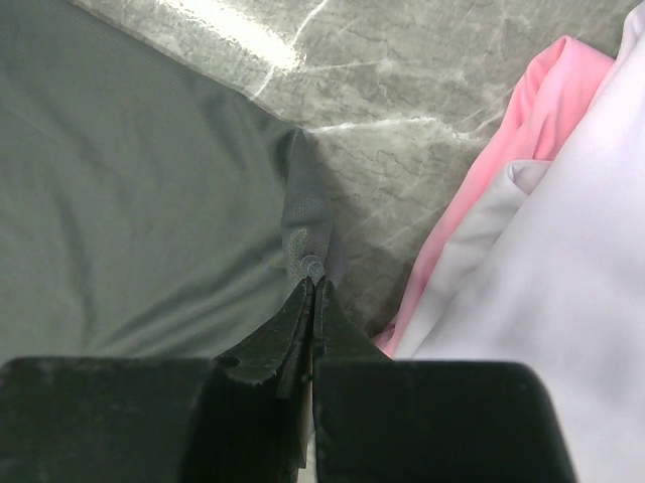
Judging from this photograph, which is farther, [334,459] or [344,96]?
[344,96]

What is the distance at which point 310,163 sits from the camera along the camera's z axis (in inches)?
8.04

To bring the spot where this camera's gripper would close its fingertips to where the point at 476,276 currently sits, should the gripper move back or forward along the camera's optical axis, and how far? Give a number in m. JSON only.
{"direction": "forward", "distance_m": 0.021}

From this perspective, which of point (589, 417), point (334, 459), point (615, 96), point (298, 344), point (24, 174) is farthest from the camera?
point (24, 174)

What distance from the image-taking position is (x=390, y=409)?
3.1 centimetres

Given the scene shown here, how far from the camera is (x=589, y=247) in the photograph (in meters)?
0.165

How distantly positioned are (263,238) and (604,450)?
19.7 cm

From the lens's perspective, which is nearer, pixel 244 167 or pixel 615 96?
pixel 615 96

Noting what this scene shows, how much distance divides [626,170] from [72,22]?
10.60 inches

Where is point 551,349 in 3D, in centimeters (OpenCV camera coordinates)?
(9.9, 4.9, 17.5)

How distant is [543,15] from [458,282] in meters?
0.129

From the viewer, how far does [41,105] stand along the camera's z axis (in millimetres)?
215

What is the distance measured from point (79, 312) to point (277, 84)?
193mm

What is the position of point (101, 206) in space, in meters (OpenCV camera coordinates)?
(-0.134, -0.019, 0.230)

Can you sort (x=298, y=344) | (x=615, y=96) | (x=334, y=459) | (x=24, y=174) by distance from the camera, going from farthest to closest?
1. (x=24, y=174)
2. (x=615, y=96)
3. (x=298, y=344)
4. (x=334, y=459)

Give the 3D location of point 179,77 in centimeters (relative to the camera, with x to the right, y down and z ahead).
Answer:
(-7.8, -8.4, 20.4)

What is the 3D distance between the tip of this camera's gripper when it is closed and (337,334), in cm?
5.8

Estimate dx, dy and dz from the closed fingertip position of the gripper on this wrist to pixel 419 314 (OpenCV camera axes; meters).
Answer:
(0.049, 0.018, 0.045)

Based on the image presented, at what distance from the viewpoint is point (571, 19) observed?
17.9 centimetres

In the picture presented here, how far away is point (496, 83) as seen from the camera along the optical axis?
190 mm

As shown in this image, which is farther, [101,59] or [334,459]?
[101,59]

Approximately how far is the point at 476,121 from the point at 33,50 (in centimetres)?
23.3

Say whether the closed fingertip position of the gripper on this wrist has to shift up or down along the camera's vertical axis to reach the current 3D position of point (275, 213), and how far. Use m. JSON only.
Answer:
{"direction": "up", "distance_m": 0.033}

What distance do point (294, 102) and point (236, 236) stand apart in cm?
8.2

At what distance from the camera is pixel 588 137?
0.510 ft

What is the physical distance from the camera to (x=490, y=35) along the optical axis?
7.26 inches

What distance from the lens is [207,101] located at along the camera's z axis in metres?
0.206
